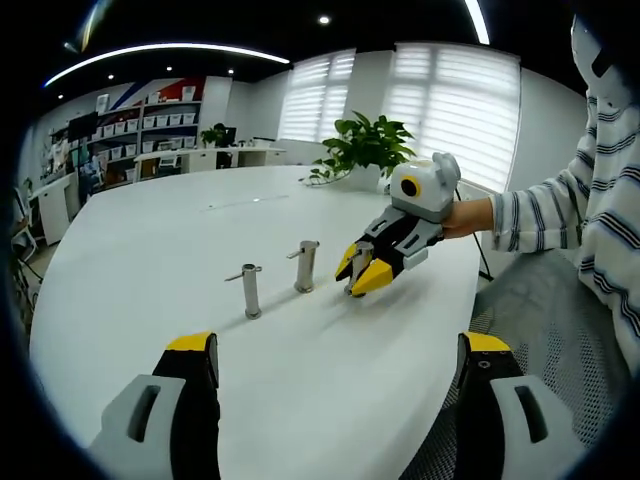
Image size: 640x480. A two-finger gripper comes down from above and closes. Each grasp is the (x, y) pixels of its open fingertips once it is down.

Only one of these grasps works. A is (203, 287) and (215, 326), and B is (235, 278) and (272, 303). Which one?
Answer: B

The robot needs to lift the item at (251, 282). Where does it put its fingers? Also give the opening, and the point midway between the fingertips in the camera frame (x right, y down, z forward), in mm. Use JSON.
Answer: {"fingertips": [[232, 285], [268, 299]], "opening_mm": 45, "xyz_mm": [-86, 48, 200]}

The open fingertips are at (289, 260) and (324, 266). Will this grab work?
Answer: Yes

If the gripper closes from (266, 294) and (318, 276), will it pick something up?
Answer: No

